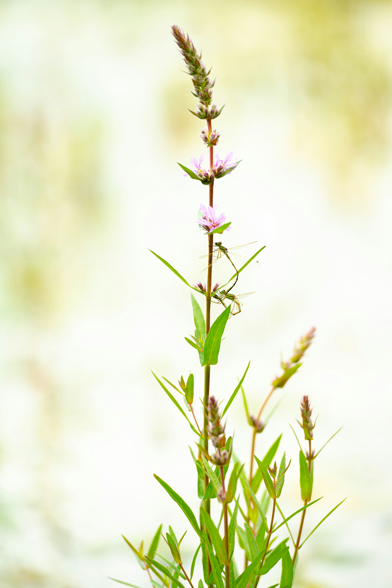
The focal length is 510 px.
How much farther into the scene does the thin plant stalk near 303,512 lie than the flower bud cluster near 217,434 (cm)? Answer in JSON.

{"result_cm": 6.6}

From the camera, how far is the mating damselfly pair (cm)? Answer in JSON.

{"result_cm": 31.6}

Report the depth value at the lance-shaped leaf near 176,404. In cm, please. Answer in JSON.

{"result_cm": 31.5}

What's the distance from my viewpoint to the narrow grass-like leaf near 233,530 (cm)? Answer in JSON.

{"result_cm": 32.3}

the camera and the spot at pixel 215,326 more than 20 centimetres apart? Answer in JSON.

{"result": true}

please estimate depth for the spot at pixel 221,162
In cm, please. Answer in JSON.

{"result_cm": 30.2}

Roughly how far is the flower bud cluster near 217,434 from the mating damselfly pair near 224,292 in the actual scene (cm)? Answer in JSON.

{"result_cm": 8.6}

